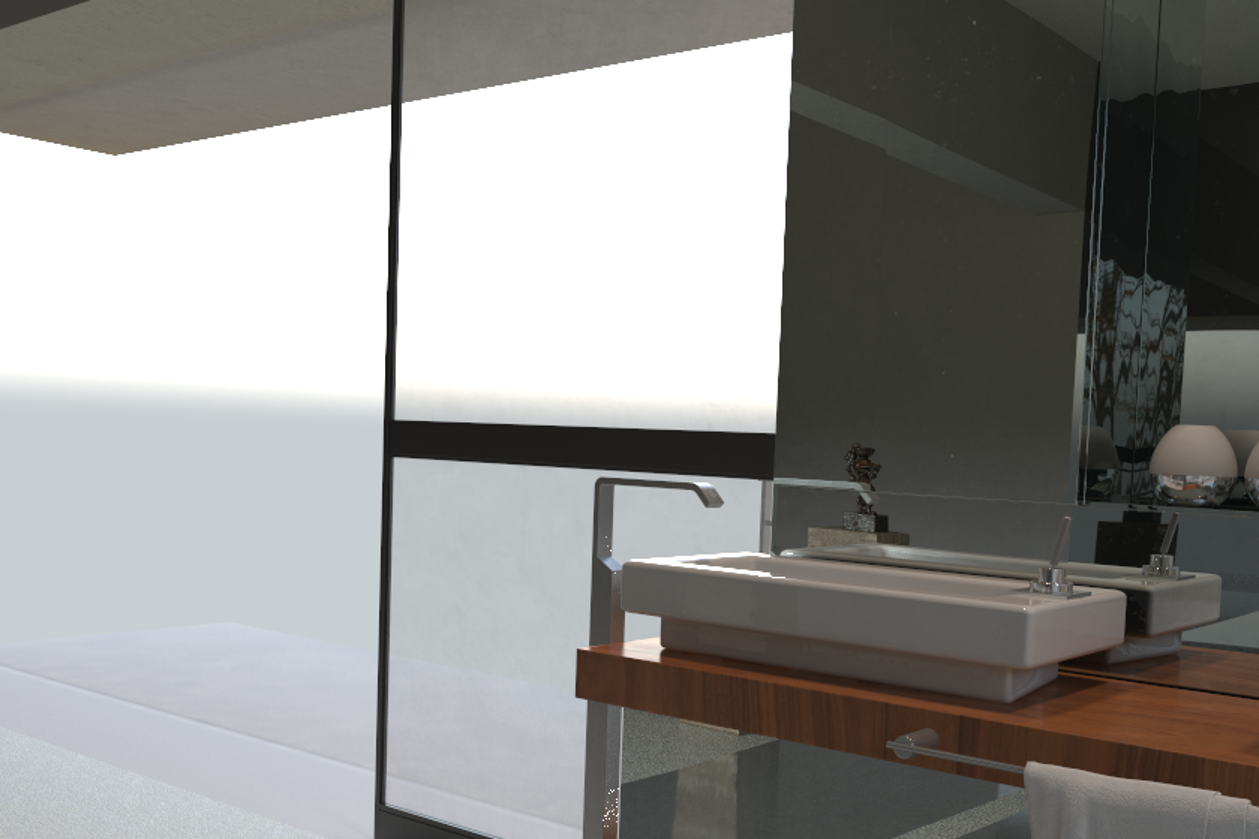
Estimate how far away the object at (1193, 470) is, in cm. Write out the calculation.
Edge pixels: (1149, 465), (1237, 465)
Actual size ≈ 14.3 cm
Size in pixels = 1237 - 1149 = 88 px
Focal length ≈ 1330 px
Depth = focal length · actual size / size in pixels = 1330 · 14.3 / 88 = 216.1 cm
